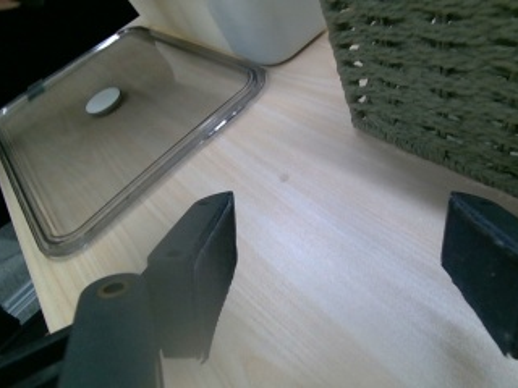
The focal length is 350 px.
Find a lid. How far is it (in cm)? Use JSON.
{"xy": [106, 123], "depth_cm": 31.3}
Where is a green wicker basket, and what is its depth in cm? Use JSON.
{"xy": [501, 84], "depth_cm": 12.3}
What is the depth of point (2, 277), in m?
1.296
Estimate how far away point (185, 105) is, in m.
0.289
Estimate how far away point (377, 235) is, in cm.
16.6
